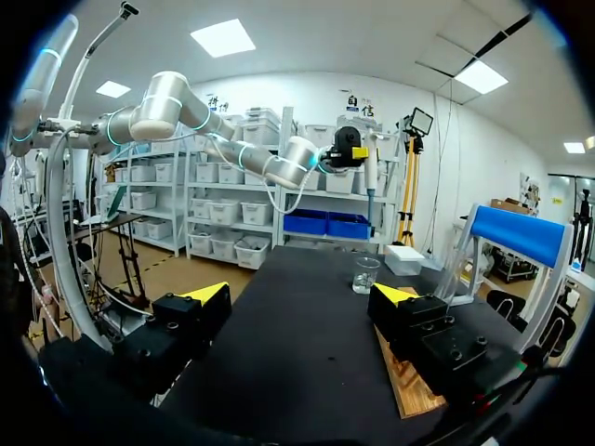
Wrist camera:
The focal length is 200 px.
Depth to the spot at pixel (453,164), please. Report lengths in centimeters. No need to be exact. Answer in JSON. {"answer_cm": 212}
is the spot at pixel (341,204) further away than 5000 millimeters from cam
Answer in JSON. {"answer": false}
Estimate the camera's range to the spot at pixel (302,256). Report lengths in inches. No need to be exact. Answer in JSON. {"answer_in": 28}
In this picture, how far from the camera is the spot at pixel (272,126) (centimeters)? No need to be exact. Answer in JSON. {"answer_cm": 198}
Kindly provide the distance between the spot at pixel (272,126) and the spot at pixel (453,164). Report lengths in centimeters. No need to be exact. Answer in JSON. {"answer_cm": 251}
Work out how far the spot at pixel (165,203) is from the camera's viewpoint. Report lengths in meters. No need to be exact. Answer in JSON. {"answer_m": 2.59}
